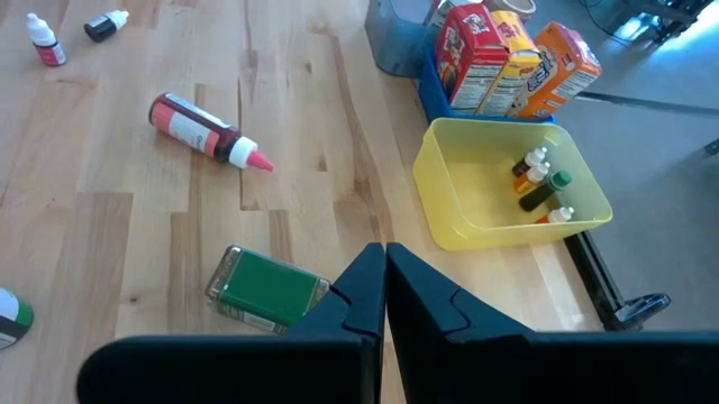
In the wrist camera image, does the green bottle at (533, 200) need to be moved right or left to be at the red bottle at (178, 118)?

left

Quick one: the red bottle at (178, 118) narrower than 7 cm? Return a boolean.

true

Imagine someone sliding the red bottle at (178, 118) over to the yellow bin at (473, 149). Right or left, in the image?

right

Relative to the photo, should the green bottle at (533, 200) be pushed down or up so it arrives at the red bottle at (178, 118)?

up

